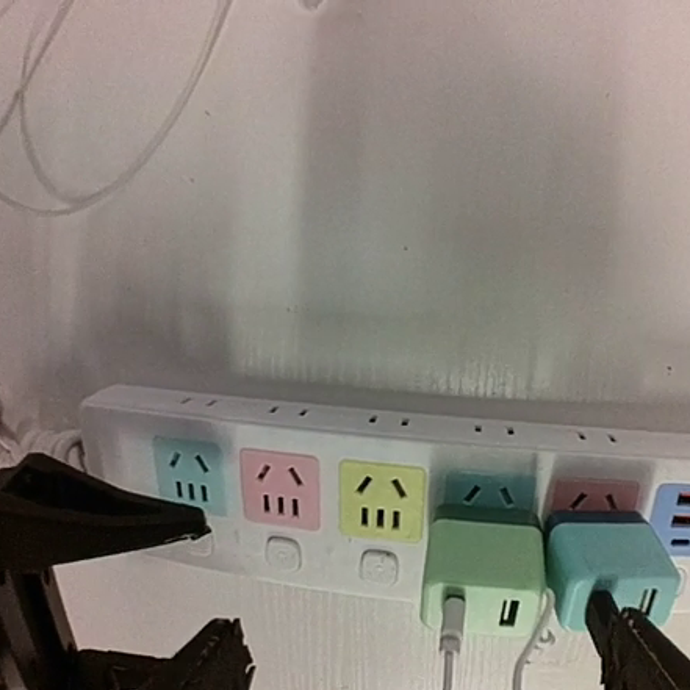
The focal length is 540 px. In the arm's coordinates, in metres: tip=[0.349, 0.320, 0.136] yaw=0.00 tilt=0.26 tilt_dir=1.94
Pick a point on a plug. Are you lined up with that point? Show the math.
Plug: at (609, 551)
Where the gripper would land: (449, 453)
Gap right in the picture ≈ 0.055 m
Gap up in the picture ≈ -0.023 m
Picture right, in the arm's axes = (cos(yaw), sin(yaw)) = (cos(0.00), sin(0.00)) = (1.000, 0.000)
Picture up, in the arm's axes = (-sin(yaw), cos(yaw)) = (0.000, 1.000)
Move = gap right · picture right + gap up · picture up = 0.055 · (1.000, 0.000) + (-0.023) · (0.000, 1.000) = (0.055, -0.023) m
Target = tip + move = (0.349, 0.320) + (0.055, -0.023) = (0.404, 0.297) m
Length of the move = √(0.055² + (-0.023)²) = 0.060 m
Lined up (within 0.02 m)? 0.060 ≥ 0.02, so no
